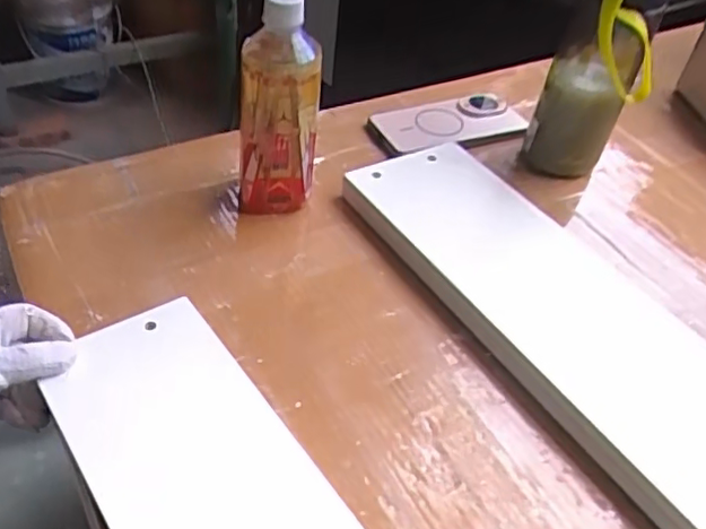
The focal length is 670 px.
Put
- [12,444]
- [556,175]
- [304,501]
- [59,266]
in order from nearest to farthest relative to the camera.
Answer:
[304,501]
[59,266]
[556,175]
[12,444]

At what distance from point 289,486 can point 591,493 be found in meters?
0.199

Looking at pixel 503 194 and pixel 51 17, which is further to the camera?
pixel 51 17

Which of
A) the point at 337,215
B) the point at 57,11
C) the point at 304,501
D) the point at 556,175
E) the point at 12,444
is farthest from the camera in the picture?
the point at 57,11

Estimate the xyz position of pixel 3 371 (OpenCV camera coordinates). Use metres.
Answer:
(-0.236, 0.072, 0.426)

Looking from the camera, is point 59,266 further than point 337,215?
No

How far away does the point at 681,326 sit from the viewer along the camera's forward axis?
23.10 inches

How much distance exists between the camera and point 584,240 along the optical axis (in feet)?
2.161

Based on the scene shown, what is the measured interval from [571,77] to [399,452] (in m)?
0.413

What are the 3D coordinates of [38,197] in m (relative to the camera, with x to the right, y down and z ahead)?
(-0.304, -0.066, 0.628)

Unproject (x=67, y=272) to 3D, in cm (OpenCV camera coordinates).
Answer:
(-24.7, 0.6, 55.9)

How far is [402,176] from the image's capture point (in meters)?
0.674

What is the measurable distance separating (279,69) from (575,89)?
30.2cm

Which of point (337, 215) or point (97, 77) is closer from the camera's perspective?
point (337, 215)

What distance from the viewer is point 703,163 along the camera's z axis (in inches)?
30.33

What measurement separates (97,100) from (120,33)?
269 mm

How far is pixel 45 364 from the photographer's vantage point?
0.445 metres

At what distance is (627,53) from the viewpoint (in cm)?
64.8

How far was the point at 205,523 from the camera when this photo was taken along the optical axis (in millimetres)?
431

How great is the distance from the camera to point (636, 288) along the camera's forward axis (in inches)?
23.92

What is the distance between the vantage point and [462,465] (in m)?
0.459

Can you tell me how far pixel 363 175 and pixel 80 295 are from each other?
283mm

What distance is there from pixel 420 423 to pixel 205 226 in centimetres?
25.8
